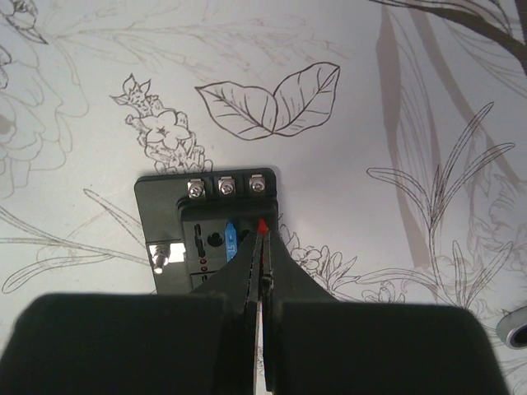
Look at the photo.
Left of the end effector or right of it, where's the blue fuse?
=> left
